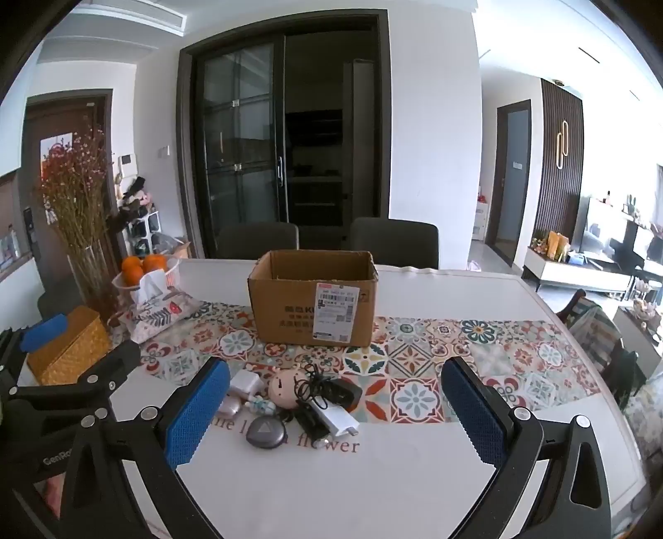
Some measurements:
**Question:** For this image, determine the depth of point (248, 244). Use feet. Roughly is fine.
**Answer:** The camera sees point (248, 244) at a depth of 3ft.

**Question:** Identify the one closer to the camera: point (134, 156) or point (180, 401).
**Answer:** Looking at point (134, 156) and point (180, 401), what sits nearer the lens is point (180, 401).

**Question:** Going by depth from the camera, is point (321, 464) the nearer one relative to point (513, 133)?
**Answer:** yep

**Question:** Which is the far one, point (497, 111) or point (475, 171)?
**Answer:** In this photo, of point (497, 111) and point (475, 171), the more distant one is point (497, 111).

**Question:** Distance of point (513, 133) relative to point (248, 244) in feet? Roughly is fine.
**Answer:** Taking depth into account, point (248, 244) and point (513, 133) are 13ft apart.

**Question:** Please compute the straight-line distance between point (475, 171) and point (134, 156). Use feet. Roughly is fine.
**Answer:** Between point (475, 171) and point (134, 156), the distance is 9ft.

**Question:** how far point (180, 401) from point (497, 111)
Use feet. Roughly is fine.
**Answer:** Between point (180, 401) and point (497, 111), the distance is 14ft.

